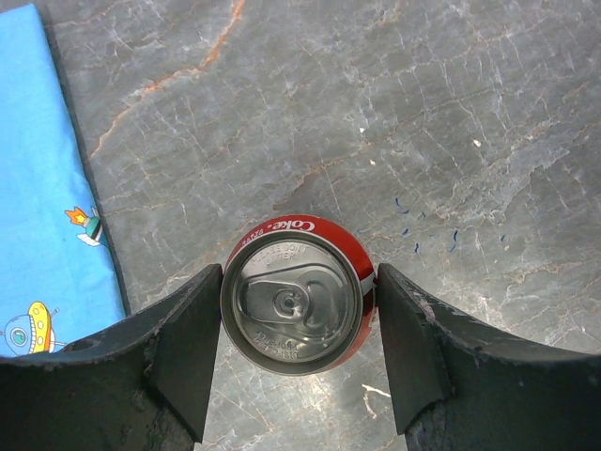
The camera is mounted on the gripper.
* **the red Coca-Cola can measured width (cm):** 5.7
